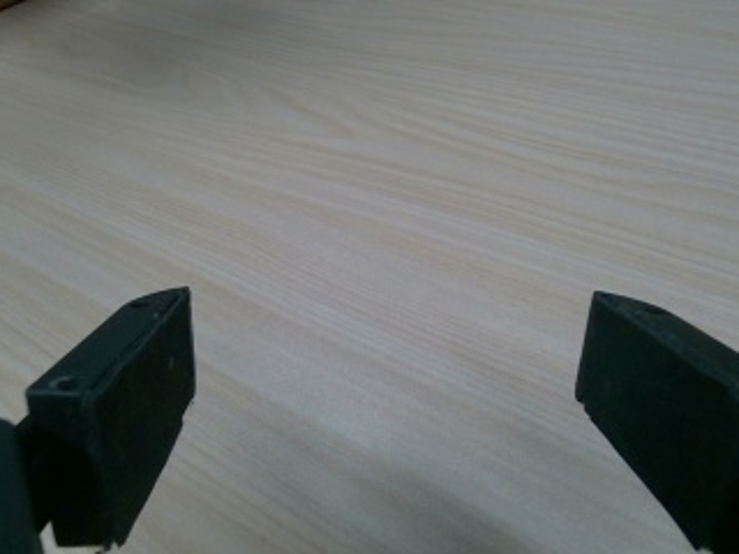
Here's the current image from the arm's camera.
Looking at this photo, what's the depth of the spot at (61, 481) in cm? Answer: 6cm.
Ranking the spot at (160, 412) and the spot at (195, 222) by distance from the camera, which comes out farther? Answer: The spot at (195, 222).
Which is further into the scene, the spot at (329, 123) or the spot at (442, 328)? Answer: The spot at (329, 123).
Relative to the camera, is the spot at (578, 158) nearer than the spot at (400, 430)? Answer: Nope.
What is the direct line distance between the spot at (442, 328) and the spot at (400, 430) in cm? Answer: 4cm.
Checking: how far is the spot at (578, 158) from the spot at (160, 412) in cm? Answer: 21cm.
